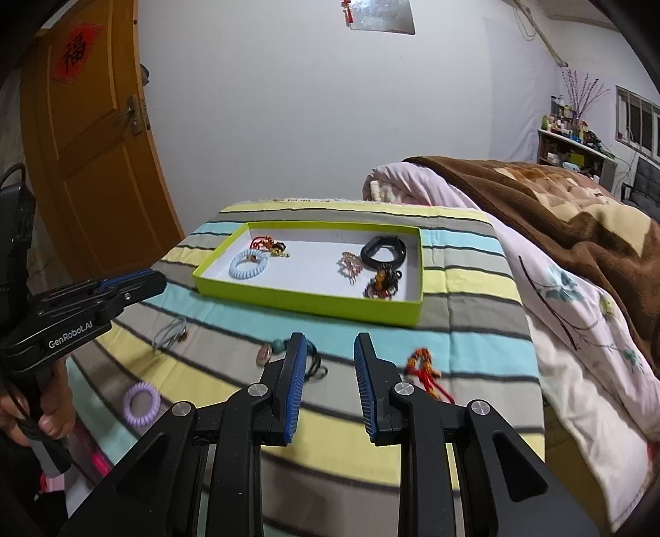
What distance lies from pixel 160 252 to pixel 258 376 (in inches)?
45.34

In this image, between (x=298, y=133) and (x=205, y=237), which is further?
(x=298, y=133)

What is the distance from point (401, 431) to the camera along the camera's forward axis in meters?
0.065

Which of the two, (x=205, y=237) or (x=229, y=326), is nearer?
(x=229, y=326)

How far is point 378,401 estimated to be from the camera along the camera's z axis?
74mm

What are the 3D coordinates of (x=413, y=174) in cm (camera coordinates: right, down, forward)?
(23.5, -28.5, 63.3)

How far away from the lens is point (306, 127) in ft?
3.829

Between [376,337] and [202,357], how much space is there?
0.182 m

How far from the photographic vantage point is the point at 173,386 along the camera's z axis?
0.206 m

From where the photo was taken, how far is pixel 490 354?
0.639 feet

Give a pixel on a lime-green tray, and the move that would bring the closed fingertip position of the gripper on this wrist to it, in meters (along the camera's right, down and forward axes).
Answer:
(296,302), offset (-0.034, -0.011, 0.133)

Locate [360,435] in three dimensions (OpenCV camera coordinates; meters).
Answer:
(0.024, 0.119, 0.165)

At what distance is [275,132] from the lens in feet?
3.776

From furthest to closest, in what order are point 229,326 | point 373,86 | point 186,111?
point 373,86
point 186,111
point 229,326

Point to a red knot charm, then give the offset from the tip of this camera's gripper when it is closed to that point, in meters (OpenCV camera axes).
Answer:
(423,366), offset (0.081, 0.040, 0.069)

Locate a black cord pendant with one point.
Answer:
(264, 355)

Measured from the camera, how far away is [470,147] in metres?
1.378

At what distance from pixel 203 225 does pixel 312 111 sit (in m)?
0.987

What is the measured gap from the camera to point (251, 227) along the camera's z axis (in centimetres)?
41.0

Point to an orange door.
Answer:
[90, 136]

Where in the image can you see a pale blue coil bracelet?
(247, 269)

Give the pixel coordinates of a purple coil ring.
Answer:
[142,403]

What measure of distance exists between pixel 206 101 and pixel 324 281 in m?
1.279
